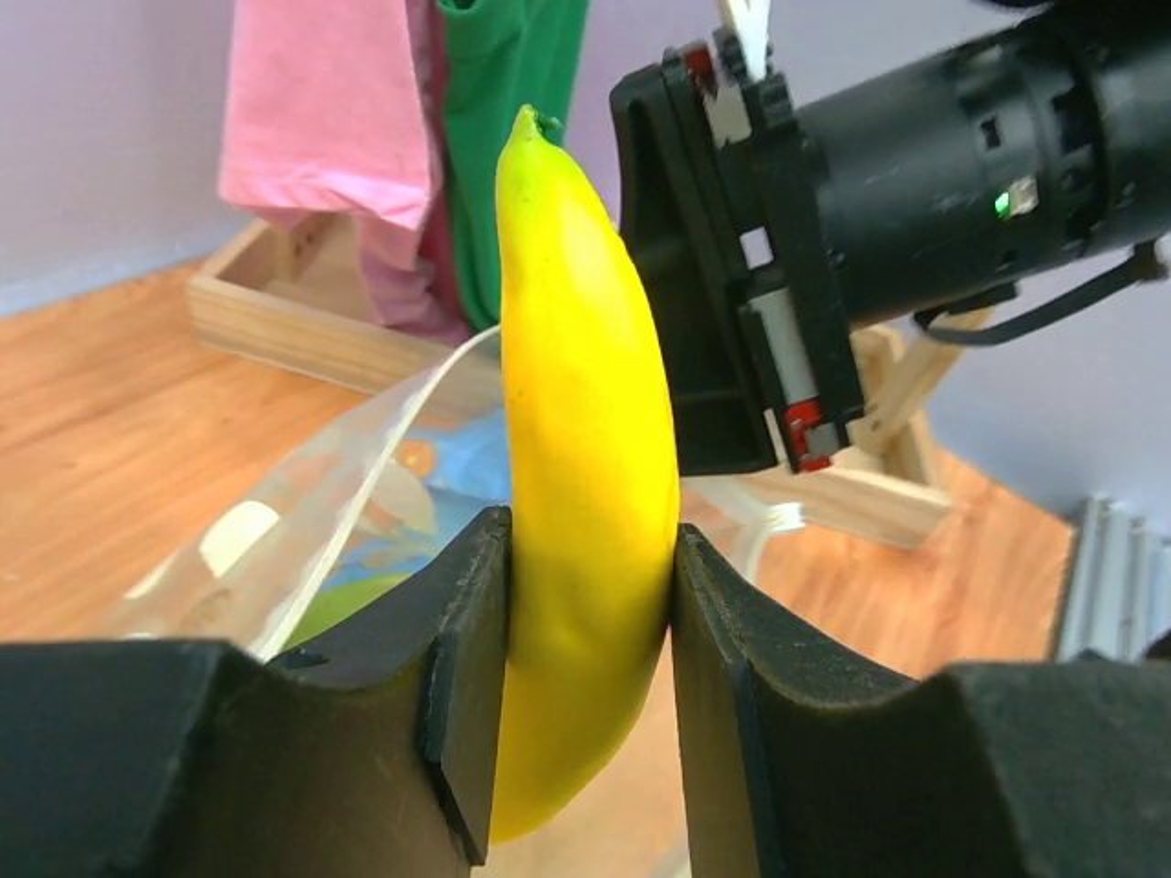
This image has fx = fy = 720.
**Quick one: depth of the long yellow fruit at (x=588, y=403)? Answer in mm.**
112 mm

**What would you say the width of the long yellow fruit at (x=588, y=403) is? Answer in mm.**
28 mm

